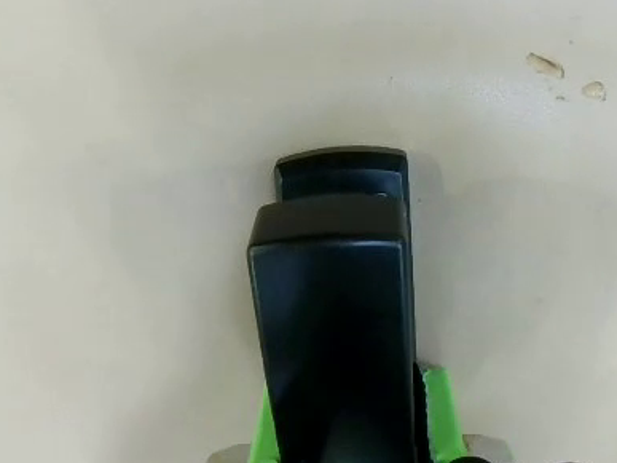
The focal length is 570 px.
Which is more close to camera, point (555, 304) or the black stapler at (334, 358)?
Answer: The black stapler at (334, 358) is the nearer one.
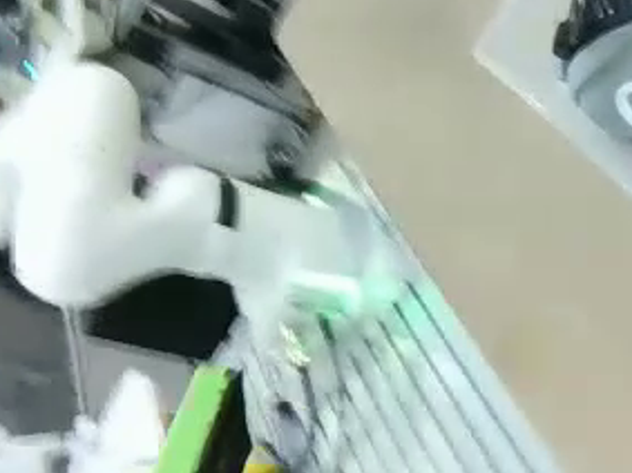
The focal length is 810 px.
Which is more close to camera, point (516, 335) or point (416, 206)?
Answer: Point (516, 335) is the nearer one.
